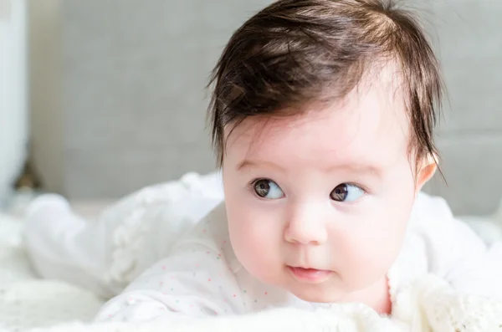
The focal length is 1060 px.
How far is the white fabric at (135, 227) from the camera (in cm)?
82.0
